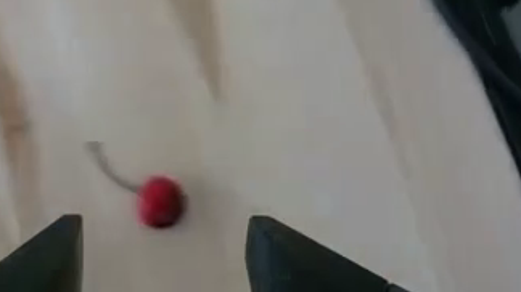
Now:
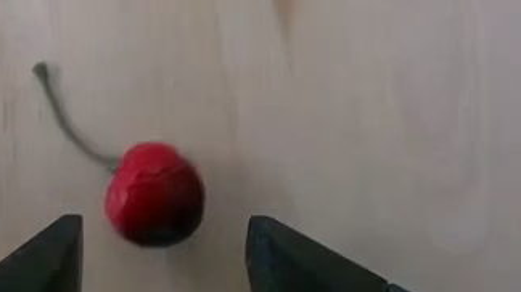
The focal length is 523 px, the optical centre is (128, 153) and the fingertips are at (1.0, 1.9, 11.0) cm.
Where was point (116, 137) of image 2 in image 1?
[137, 174]
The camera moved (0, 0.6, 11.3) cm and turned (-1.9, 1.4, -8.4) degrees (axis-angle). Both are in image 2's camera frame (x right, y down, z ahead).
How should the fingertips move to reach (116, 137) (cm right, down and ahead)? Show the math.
Same point in image 1: (137, 174)
Lens distortion: small
With the camera's turn undone = (137, 174) rotated by (1.9, -1.4, 8.4) degrees = (122, 157)
Parallax in y = 157 − 137 = 20 px
Pixels from centre = 157 − 153 = 4 px
Depth = (focal length × move down − pixels from centre × move ahead) ÷ parallax = (523 × 0.6 − 4 × 11.3) ÷ 20 = (313.8 − 45.2) ÷ 20 = 268.6 ÷ 20 = 13.4 cm
Right of the camera = (x − centre x) × depth ÷ focal length = (116 − 128) × 13.4 ÷ 523 = -0.3 cm
Down from the camera = (y − centre y) × depth ÷ focal length = (137 − 153) × 13.4 ÷ 523 = -0.4 cm
From the fingertips = (right, down, depth) − fingertips = (-0.3, -0.4, 13.4) − (1.0, 1.9, 11.0) = (-1.3, -2.3, 2.4) cm
Is that point where the fingertips would close? no
